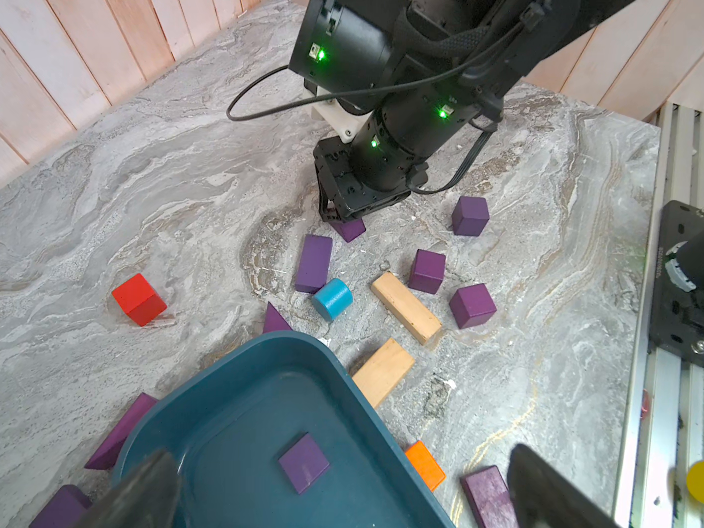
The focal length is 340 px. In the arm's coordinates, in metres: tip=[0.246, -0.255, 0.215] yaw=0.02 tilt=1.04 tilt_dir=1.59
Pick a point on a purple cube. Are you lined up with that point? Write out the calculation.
Purple cube: pixel (471, 303)
Where the gripper would land if it went straight down: (343, 486)
Gap right in the image ≈ 0.121 m
Gap up in the image ≈ 0.137 m
Image right, in the arm's axes = (cos(yaw), sin(yaw)) = (cos(0.02), sin(0.02)) = (1.000, 0.020)
Image up, in the arm's axes = (-sin(yaw), cos(yaw)) = (-0.020, 1.000)
Move = gap right × image right + gap up × image up = 0.121 × (1.000, 0.020) + 0.137 × (-0.020, 1.000) = (0.118, 0.139) m
Target = tip + move = (0.246, -0.255) + (0.118, 0.139) = (0.364, -0.116) m
Length of the move = √(0.118² + 0.139²) = 0.182 m
Lined up (within 0.02 m)? 0.182 ≥ 0.02, so no
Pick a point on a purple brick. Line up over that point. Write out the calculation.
Purple brick: pixel (315, 256)
Where the gripper would land if it went straight down: (343, 486)
Gap right in the image ≈ -0.028 m
Gap up in the image ≈ 0.194 m
Image right, in the arm's axes = (cos(yaw), sin(yaw)) = (cos(0.02), sin(0.02)) = (1.000, 0.020)
Image up, in the arm's axes = (-sin(yaw), cos(yaw)) = (-0.020, 1.000)
Move = gap right × image right + gap up × image up = -0.028 × (1.000, 0.020) + 0.194 × (-0.020, 1.000) = (-0.032, 0.193) m
Target = tip + move = (0.246, -0.255) + (-0.032, 0.193) = (0.214, -0.062) m
Length of the move = √((-0.032)² + 0.193²) = 0.196 m
Lined up before the move (within 0.02 m)? 0.196 ≥ 0.02, so no
